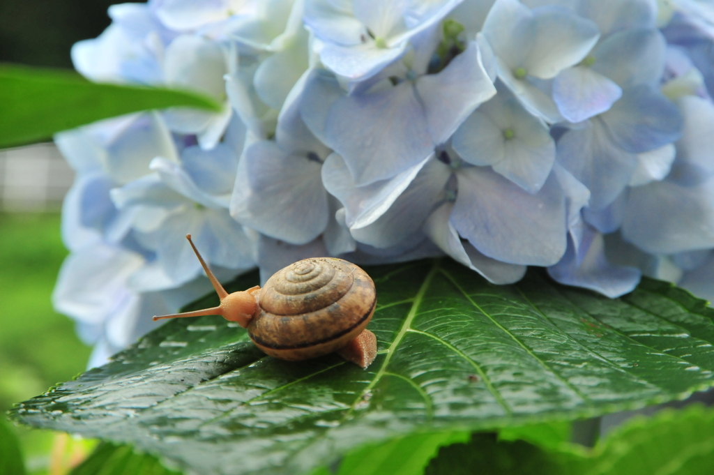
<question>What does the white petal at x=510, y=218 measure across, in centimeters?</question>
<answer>around 2.0 cm</answer>
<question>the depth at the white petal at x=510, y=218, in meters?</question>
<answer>around 0.155 m</answer>
